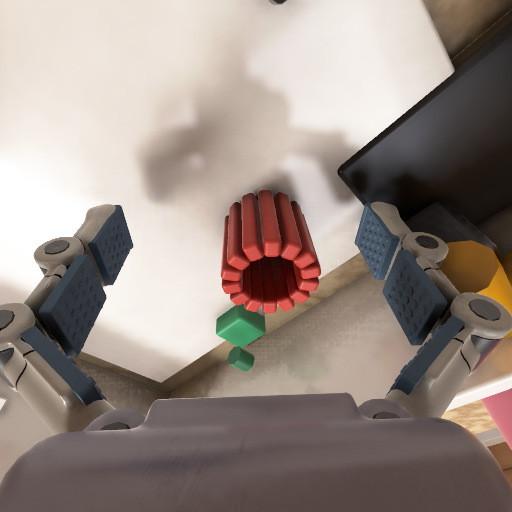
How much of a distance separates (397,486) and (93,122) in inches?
5.92

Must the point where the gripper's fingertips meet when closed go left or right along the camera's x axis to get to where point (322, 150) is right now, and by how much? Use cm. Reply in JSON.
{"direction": "right", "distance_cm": 3.5}

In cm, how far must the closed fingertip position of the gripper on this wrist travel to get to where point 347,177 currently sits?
5.4

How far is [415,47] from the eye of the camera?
0.376ft

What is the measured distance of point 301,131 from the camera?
5.21 inches

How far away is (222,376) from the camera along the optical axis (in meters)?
0.25

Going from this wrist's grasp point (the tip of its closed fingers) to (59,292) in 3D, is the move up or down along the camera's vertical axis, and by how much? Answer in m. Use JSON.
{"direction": "down", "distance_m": 0.026}

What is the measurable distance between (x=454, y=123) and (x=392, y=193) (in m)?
0.04

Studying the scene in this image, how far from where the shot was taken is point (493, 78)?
0.12 metres

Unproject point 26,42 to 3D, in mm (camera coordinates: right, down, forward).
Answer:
(-83, -77, 108)

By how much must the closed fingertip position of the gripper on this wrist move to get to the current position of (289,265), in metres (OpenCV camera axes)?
(0.021, 0.020, 0.010)

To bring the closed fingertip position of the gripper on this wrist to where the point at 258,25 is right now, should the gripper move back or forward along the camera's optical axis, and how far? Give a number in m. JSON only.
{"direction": "back", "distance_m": 0.031}

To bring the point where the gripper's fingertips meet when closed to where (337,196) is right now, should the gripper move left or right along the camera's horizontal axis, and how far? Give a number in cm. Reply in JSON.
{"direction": "right", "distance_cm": 4.6}

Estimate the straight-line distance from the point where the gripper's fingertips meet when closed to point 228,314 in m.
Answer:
0.08

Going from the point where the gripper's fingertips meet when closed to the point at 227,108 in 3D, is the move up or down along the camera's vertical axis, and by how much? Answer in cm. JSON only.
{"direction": "up", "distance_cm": 4.6}

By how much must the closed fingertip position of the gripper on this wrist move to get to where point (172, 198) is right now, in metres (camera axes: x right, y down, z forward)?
(-0.037, -0.014, 0.011)

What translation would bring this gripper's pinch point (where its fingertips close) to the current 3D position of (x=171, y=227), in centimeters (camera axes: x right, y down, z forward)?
(-4.0, 0.0, 2.2)

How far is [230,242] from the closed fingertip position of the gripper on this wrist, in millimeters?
15

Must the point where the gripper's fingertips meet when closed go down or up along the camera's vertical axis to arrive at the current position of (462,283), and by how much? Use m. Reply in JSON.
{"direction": "down", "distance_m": 0.026}

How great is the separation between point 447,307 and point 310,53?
0.340ft
